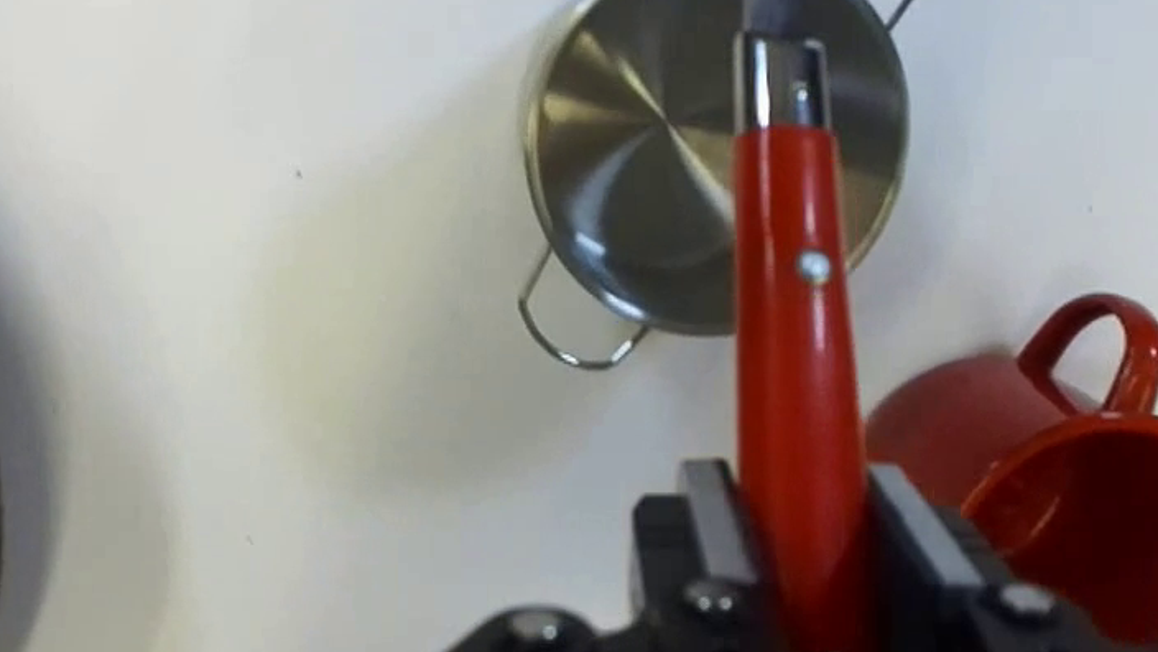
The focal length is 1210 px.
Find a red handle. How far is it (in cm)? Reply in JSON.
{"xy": [803, 432], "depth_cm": 15.8}
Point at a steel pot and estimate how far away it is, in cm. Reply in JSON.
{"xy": [627, 135], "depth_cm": 28.5}
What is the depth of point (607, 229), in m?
0.29
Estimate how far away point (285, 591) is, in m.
0.39
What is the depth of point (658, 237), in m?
0.29
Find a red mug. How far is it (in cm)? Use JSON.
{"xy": [1096, 489], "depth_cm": 38.2}
